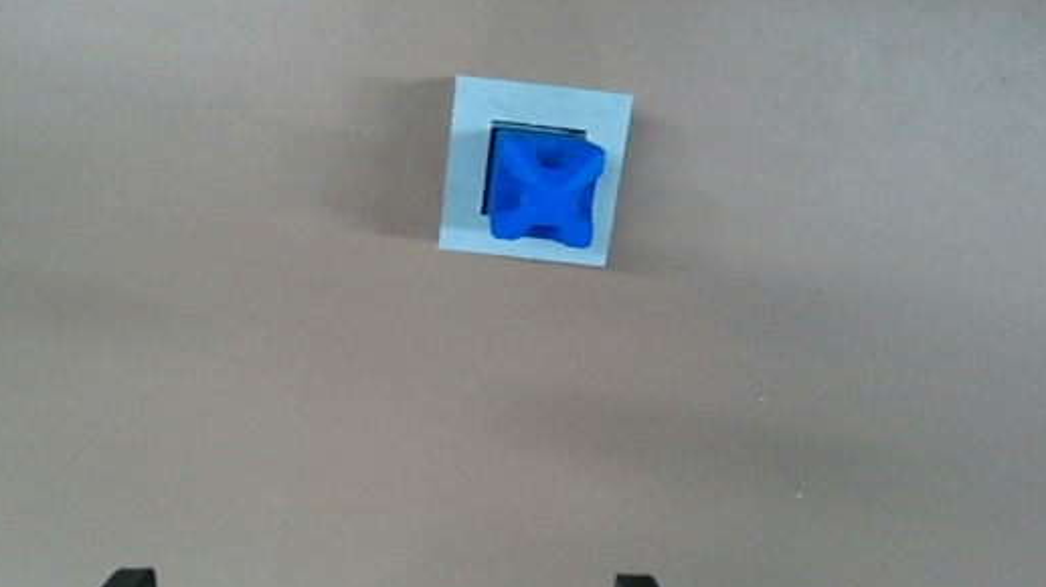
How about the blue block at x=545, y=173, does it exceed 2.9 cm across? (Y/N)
Y.
